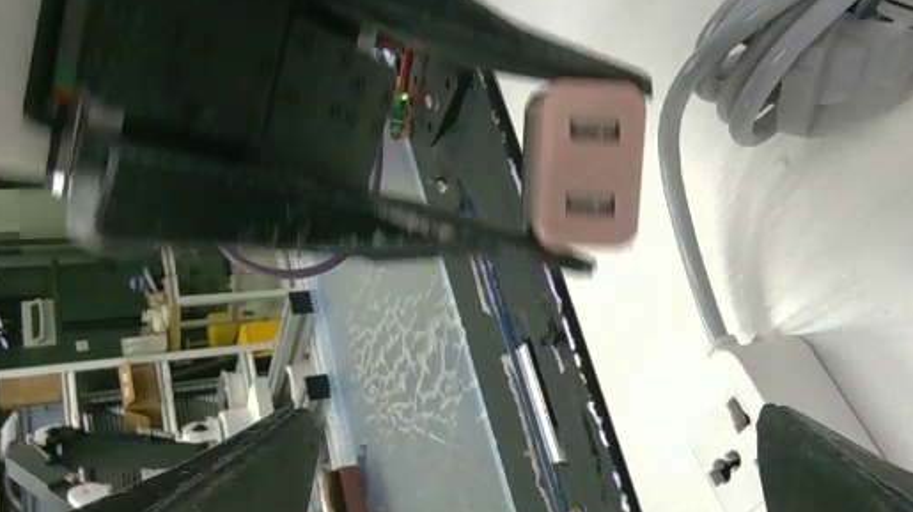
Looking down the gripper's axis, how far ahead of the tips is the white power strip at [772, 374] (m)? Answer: ~0.059 meters
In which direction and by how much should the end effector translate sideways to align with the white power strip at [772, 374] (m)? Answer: right by 0.074 meters
